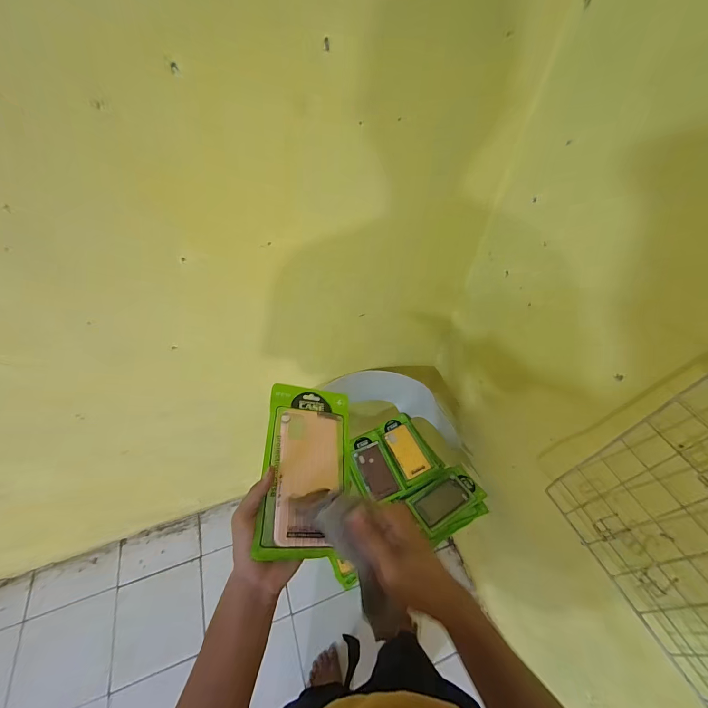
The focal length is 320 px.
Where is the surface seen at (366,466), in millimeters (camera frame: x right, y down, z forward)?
(37, 344, 979)

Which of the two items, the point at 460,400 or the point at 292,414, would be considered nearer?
the point at 292,414

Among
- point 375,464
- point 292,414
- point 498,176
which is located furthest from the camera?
point 375,464

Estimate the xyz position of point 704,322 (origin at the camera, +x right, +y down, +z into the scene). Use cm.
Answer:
(45.9, -4.1, 42.1)

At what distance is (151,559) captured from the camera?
51.80 inches

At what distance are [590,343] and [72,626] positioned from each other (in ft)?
6.222

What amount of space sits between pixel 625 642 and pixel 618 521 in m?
0.325

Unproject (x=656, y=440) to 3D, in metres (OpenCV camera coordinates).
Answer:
(0.471, 0.134, 0.500)

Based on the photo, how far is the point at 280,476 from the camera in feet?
1.277

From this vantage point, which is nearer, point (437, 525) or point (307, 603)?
point (437, 525)

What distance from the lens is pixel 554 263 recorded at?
628 mm

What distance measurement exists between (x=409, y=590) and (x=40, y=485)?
1.555 m

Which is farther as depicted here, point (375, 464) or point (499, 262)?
point (375, 464)

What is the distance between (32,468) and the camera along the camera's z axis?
1.157 metres

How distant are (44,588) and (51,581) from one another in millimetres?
28

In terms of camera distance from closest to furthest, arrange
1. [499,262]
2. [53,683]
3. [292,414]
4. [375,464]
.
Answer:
[292,414]
[499,262]
[375,464]
[53,683]

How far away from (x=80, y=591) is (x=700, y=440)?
1912 millimetres

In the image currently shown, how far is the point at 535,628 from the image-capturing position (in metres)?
0.992

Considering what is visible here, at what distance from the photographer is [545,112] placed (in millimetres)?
554

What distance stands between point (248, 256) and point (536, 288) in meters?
0.956

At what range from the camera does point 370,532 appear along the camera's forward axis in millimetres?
298

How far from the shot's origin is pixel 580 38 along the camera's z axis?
0.480 metres

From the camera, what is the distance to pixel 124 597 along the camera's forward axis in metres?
1.246
